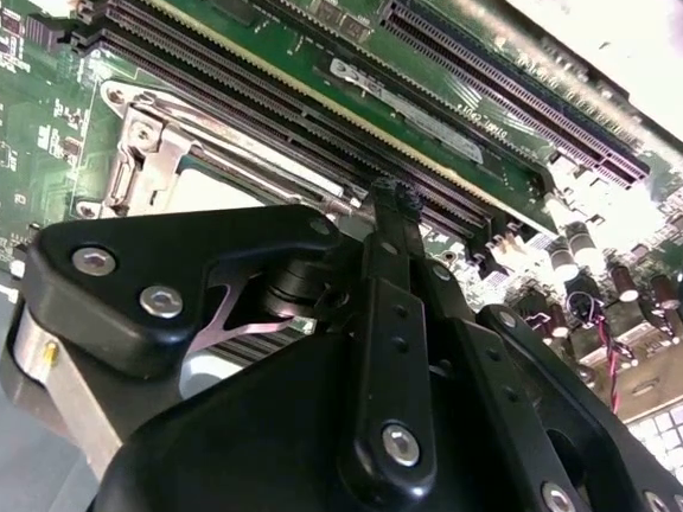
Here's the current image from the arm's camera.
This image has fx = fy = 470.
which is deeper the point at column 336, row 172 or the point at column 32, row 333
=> The point at column 336, row 172.
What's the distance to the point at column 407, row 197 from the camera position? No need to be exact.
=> About 15cm.
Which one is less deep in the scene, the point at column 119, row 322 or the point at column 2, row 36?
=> The point at column 119, row 322.
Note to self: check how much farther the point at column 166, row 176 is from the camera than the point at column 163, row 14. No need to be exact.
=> About 3cm.
